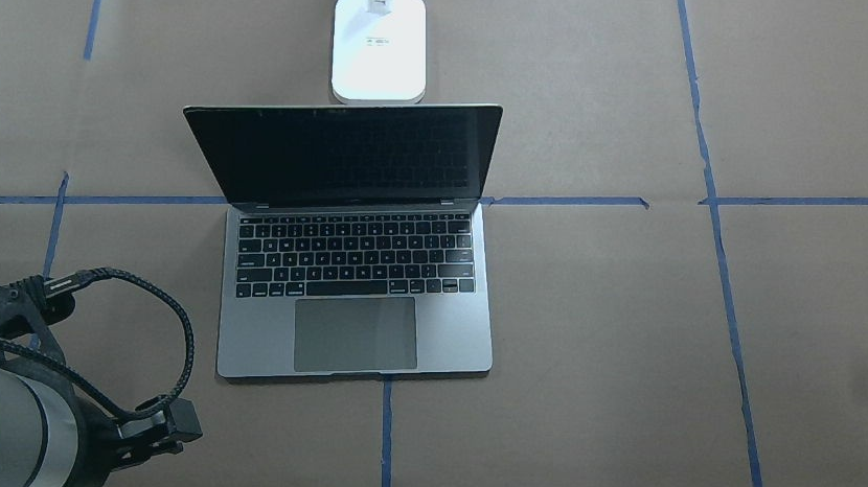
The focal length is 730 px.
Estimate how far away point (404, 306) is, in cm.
84.1
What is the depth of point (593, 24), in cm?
99.1
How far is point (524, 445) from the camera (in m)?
0.794
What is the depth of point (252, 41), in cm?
98.1
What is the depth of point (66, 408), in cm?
39.0
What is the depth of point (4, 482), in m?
0.327
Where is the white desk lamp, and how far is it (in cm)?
(379, 33), 96.0 cm
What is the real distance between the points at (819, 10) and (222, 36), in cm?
81.6
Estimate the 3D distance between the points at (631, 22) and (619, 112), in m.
0.147
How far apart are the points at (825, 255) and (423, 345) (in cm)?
49.9
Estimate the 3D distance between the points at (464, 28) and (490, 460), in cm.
57.2
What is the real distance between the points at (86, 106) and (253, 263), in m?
0.322
